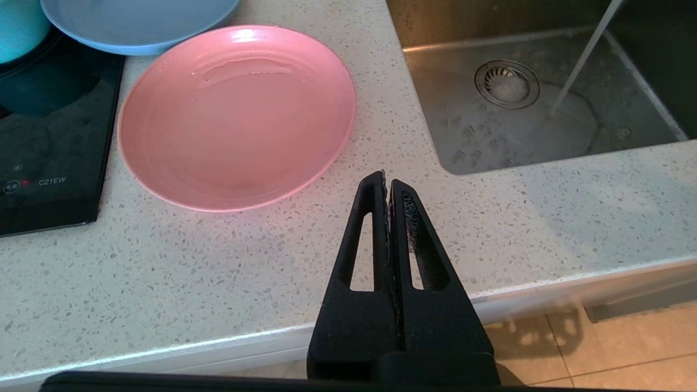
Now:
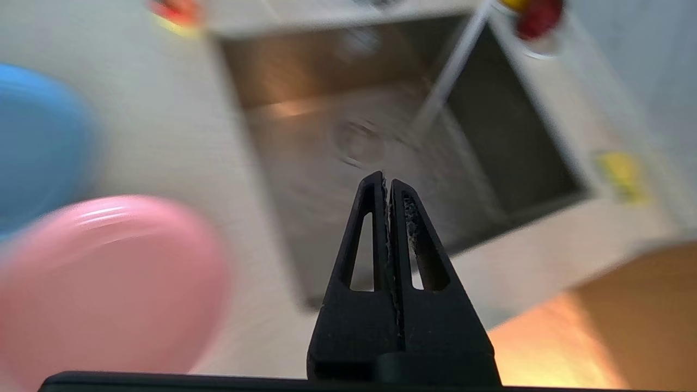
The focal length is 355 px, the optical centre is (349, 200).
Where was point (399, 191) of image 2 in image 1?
on the gripper
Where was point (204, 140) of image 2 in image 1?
out of view
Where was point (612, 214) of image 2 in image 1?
out of view
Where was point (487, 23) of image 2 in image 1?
out of view
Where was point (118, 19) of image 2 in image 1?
out of view
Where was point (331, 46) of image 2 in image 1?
out of view
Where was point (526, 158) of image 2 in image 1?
out of view
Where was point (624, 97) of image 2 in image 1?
out of view
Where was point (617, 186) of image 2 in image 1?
out of view
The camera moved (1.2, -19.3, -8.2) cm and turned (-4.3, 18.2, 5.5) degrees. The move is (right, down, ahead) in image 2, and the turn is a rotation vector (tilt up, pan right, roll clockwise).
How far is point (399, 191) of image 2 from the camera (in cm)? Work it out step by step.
Match in image 1: it moves with the camera, so can't triangulate
Depth: about 11.5 cm
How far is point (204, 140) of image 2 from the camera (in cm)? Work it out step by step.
Match in image 1: out of view, so can't triangulate
Depth: about 43.0 cm
